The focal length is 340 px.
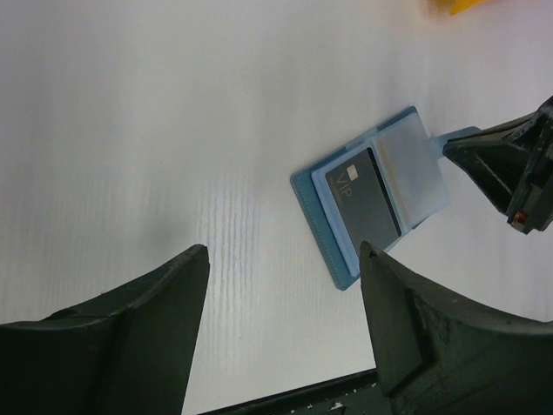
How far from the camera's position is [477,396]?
0.060m

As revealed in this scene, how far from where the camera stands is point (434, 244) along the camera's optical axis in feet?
1.116

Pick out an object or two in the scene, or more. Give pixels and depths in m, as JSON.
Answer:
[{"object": "dark card", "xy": [367, 197], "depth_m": 0.281}]

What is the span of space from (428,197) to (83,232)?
29.4cm

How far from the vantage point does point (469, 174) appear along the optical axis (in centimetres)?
28.6

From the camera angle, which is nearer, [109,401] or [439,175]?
[109,401]

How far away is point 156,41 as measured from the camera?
202mm

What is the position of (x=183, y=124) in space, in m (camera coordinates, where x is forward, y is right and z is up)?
(0.211, -0.058, 0.051)

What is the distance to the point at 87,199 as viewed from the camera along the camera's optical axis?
185 millimetres

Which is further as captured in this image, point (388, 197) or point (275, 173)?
point (388, 197)

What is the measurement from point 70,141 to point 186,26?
0.325 ft

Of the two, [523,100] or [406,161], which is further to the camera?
[523,100]

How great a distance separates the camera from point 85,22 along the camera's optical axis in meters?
0.184

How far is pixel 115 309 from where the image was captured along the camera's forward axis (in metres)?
0.078

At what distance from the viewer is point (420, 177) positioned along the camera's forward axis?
32.3cm

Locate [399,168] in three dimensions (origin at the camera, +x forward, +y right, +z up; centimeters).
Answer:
(30.4, 11.0, 3.5)

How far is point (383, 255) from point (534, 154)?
0.517 feet

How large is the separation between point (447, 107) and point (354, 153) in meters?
0.147
